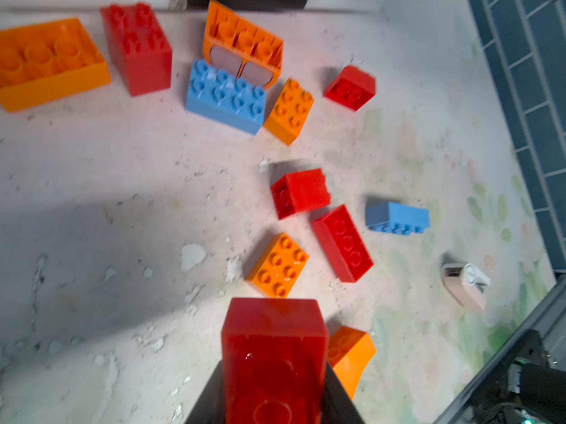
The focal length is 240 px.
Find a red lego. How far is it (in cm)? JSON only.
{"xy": [273, 334], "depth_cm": 6.5}
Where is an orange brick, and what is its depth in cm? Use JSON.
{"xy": [273, 276], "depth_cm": 19.0}
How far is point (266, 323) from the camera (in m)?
0.07
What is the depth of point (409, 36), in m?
0.36
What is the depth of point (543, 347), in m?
0.38
